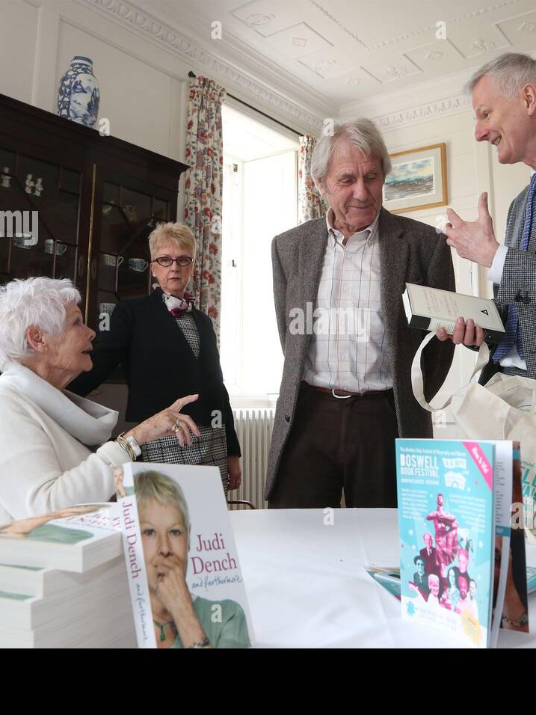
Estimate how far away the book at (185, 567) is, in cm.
56.0
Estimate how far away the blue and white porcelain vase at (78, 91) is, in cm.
307.8
